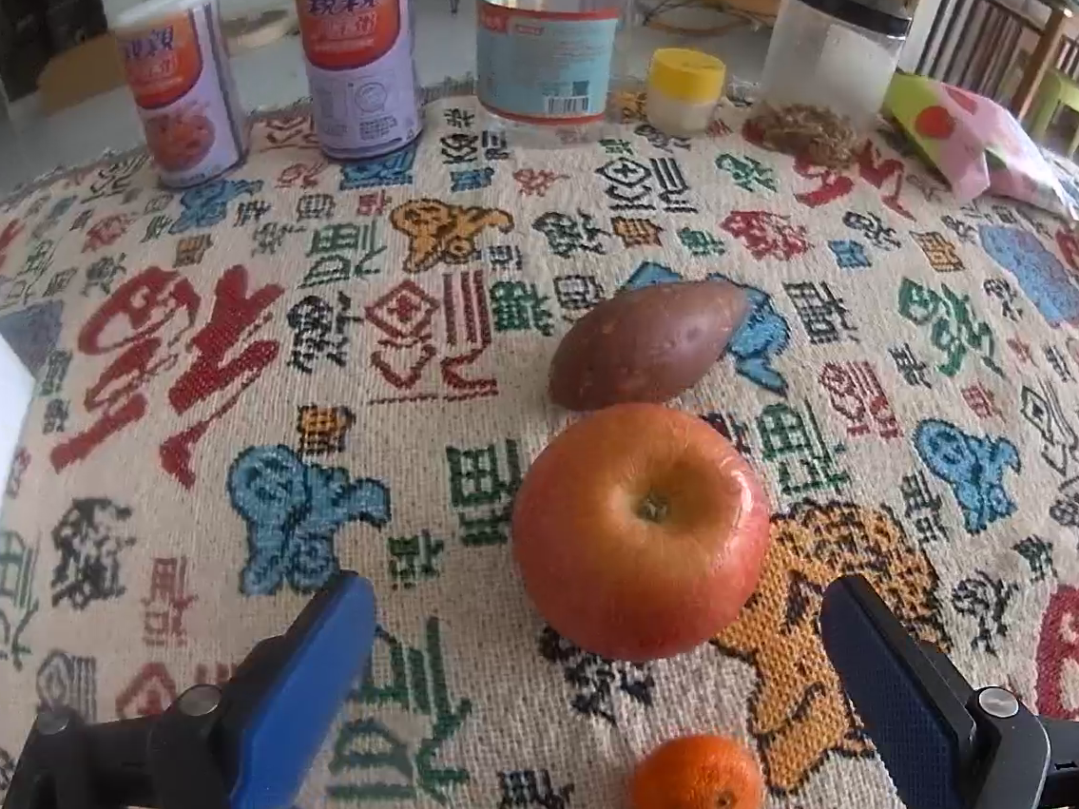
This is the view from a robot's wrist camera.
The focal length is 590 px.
- If tape were laid horizontally from the left edge of the picture, which would it reach using less tape, the black-lidded jar or the red apple?
- the red apple
- If the two objects switched spots, which would shift left in the camera's view, the black-lidded jar or the red apple?
- the black-lidded jar
- Suppose the small mandarin located at column 698, row 790 gets the label 'larger item' and the red apple gets 'smaller item'. Is that labeling mistaken?
- yes
- If the small mandarin located at column 698, row 790 and the red apple were moved into a crowded drawer, which would need the smaller clear patch, the small mandarin located at column 698, row 790 or the red apple?
- the small mandarin
- If the camera's near clipping plane were pushed steadily outward, which of the brown sweet potato or the black-lidded jar would get clipped first?
- the brown sweet potato
